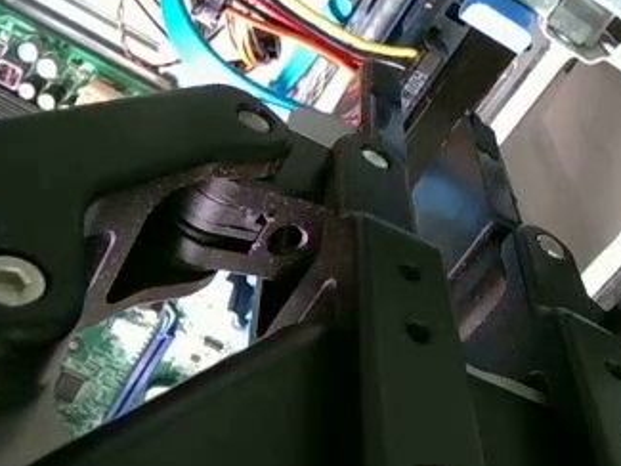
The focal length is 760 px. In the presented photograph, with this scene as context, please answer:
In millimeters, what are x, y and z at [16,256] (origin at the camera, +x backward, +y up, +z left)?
(-74, -2, 28)

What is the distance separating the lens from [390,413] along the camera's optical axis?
72 mm

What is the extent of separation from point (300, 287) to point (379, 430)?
45 millimetres

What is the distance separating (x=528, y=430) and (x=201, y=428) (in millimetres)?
40

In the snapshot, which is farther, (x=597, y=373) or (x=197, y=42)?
(x=197, y=42)

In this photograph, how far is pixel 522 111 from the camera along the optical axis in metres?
0.181

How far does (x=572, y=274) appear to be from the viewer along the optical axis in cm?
12.4

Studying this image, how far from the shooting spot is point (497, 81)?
17.9cm

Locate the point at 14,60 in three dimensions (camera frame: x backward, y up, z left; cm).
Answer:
(-33.2, 7.5, 12.7)

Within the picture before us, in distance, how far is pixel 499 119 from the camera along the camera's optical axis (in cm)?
18.3

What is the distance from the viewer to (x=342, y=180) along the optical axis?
11.3 centimetres

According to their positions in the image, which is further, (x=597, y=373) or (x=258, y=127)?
(x=258, y=127)

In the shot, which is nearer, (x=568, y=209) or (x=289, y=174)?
(x=289, y=174)

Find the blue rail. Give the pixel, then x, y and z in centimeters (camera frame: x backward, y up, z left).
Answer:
(499, 4), at (-16.1, 5.0, -4.2)

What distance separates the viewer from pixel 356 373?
0.254ft

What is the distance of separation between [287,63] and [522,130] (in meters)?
0.123

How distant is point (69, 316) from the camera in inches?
2.82
